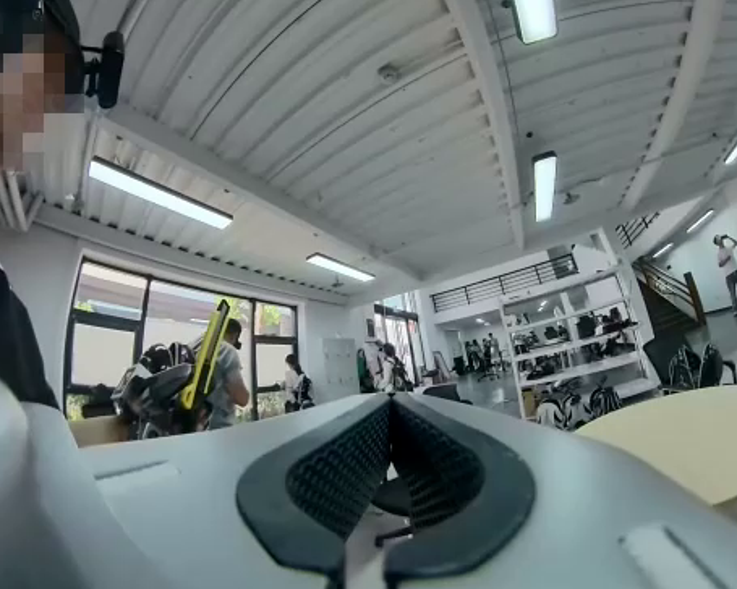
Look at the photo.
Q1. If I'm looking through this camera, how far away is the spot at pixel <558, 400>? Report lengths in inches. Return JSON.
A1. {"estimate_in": 99.0}

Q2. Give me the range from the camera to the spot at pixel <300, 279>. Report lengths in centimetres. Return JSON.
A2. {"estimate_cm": 438.4}

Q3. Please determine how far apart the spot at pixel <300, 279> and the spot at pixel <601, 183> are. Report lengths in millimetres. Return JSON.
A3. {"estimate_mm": 4627}

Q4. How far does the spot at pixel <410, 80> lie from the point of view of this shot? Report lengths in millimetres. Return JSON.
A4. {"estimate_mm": 1189}

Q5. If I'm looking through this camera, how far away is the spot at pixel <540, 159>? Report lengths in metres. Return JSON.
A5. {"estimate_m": 1.441}

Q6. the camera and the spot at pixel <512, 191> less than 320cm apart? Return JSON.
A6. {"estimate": true}

